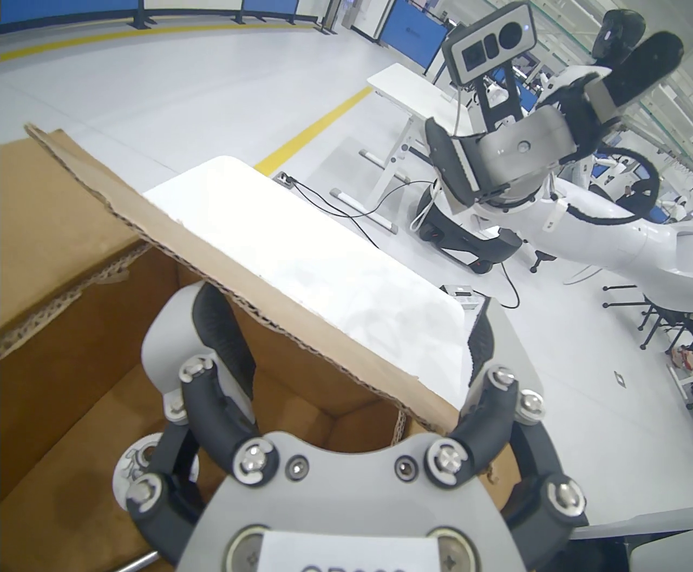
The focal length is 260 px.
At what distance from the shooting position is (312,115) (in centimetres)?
221.8

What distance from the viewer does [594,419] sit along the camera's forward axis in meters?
1.56

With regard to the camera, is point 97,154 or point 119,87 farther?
point 119,87

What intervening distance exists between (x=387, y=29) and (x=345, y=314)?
8.30 meters

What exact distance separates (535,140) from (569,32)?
9.67 meters

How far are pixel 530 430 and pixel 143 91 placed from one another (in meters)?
2.27

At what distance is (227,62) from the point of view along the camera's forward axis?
6.994ft

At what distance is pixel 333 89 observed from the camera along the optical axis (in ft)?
9.27

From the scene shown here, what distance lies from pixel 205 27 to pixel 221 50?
1.751ft

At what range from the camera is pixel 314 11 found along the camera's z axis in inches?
164.98

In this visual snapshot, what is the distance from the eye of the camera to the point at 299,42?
3.34 meters

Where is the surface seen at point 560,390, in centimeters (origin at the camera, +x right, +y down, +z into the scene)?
(131.0, 66.3, 157.2)

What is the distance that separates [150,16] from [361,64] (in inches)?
122.01

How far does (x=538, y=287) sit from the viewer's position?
217.1 cm

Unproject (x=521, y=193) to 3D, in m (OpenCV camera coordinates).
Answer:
(0.144, -0.080, 0.217)

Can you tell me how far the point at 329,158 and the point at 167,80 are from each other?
119.2 cm

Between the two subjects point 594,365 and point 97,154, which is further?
point 594,365

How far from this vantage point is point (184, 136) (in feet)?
4.57

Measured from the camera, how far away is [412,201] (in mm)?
2045

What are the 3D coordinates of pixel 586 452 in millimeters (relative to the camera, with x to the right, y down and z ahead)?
(1372, 977, 1398)

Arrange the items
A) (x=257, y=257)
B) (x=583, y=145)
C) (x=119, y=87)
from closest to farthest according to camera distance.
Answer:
(x=583, y=145) < (x=257, y=257) < (x=119, y=87)

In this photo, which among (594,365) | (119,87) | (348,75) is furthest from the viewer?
(348,75)

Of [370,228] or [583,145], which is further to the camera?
[370,228]
